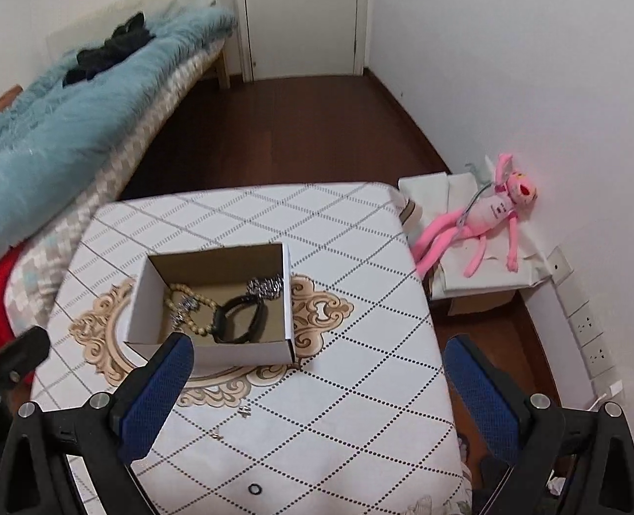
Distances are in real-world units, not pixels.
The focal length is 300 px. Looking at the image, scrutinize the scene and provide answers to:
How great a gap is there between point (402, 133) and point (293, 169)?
26.77 inches

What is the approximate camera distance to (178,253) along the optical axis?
337mm

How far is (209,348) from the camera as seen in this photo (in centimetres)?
27.1

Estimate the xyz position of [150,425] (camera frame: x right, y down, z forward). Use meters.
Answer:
(-0.048, 0.049, 0.068)

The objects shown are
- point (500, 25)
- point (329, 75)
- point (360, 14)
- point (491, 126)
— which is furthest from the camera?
point (329, 75)

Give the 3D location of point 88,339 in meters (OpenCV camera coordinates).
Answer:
(-0.324, 0.119, 0.329)

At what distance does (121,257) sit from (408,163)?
1.255 meters

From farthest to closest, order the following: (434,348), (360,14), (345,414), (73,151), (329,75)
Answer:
(329,75) → (360,14) → (73,151) → (434,348) → (345,414)

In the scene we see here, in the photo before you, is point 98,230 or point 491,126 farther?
point 491,126

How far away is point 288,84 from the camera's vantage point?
1944mm

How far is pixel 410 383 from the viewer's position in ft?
1.014

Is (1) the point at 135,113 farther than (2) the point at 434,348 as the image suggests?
Yes

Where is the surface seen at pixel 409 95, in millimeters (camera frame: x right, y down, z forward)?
(496, -862, 1405)

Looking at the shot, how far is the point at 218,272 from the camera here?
1.217 ft

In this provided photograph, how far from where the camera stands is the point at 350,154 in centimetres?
136.3

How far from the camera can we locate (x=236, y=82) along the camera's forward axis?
6.562ft

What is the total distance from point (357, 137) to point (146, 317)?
1.396m

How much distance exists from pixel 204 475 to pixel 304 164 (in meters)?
1.246

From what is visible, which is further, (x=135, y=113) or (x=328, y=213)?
(x=135, y=113)

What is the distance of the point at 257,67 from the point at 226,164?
1.174m

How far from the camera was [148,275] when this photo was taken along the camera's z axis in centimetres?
33.1

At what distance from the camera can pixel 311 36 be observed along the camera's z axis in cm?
177.5

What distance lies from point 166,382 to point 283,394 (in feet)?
0.818
